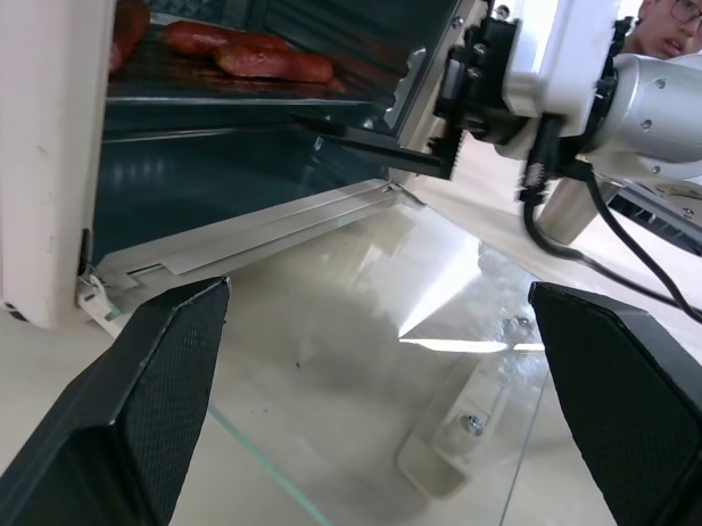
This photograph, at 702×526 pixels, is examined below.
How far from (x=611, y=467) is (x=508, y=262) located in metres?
0.32

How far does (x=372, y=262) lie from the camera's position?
11.94 inches

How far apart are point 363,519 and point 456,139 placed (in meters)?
0.17

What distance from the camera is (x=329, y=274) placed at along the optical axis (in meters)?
0.27

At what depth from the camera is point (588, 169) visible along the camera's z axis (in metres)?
0.21

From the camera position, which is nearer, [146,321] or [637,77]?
[146,321]

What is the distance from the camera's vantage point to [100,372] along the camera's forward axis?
0.06 metres

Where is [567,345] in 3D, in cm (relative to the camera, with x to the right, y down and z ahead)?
(4.1, 1.6, 8.5)

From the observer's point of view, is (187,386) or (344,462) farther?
(344,462)

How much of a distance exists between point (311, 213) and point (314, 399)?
10.9 cm

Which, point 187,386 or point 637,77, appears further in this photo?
point 637,77

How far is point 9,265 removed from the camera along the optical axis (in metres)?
0.14

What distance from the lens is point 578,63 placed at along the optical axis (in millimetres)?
158

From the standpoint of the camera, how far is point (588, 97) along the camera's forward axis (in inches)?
6.64

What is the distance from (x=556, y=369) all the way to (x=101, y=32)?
12.6 cm

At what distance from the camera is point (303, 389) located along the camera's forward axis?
0.20 m

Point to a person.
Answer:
[668, 25]

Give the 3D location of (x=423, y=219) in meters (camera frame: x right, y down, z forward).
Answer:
(0.062, -0.038, 0.386)
